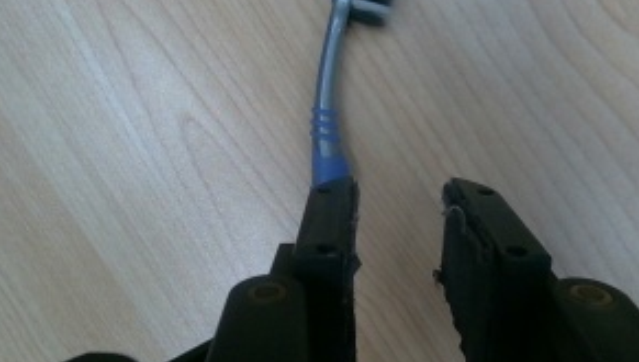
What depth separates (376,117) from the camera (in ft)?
0.48

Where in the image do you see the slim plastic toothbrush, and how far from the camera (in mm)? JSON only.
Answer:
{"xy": [330, 99], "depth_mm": 142}

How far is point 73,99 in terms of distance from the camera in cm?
15.2

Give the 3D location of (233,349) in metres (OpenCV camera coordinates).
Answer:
(-0.011, 0.022, 0.061)

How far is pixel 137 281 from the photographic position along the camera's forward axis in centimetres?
15.4

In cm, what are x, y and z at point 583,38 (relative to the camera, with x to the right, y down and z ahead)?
(8.1, -4.4, 14.3)

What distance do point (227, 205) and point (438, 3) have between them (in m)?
0.09

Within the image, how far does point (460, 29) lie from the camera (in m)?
0.14

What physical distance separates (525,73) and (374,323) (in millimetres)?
92

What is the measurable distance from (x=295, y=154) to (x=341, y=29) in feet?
0.13

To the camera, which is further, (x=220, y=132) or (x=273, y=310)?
(x=220, y=132)

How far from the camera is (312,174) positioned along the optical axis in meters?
0.14

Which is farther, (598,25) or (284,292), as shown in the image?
(598,25)

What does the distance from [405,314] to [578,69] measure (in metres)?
0.09

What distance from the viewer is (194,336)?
6.07 inches

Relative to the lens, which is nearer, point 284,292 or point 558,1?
point 284,292

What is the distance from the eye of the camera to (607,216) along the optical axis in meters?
0.14

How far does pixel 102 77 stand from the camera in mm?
151
